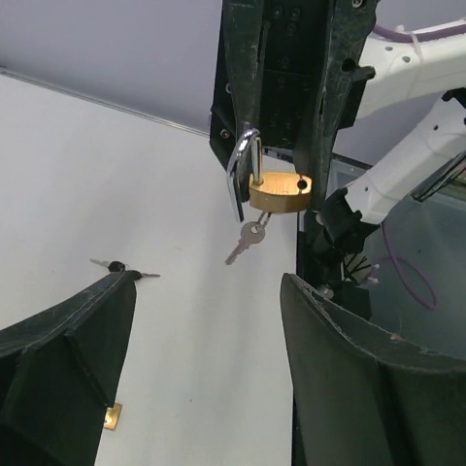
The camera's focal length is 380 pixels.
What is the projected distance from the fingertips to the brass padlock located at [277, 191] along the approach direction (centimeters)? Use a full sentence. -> Measured along the approach axis, the fingertips are short of the brass padlock located at [277, 191] by 5.1 centimeters.
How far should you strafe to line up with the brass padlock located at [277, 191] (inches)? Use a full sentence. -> The sideways correction needed to align the end effector with the brass padlock located at [277, 191] is 1.3 inches right.
